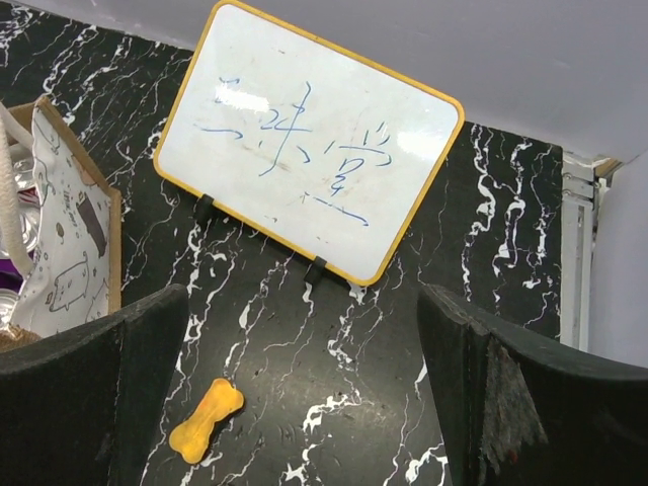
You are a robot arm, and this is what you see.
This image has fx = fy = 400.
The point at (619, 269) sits 0.480 m from the camera.
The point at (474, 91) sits 0.544 m from the camera.
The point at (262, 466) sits 0.370 m from the camera.
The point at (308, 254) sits 0.437 m from the camera.
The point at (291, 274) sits 0.454 m from the camera.
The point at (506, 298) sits 0.460 m from the camera.
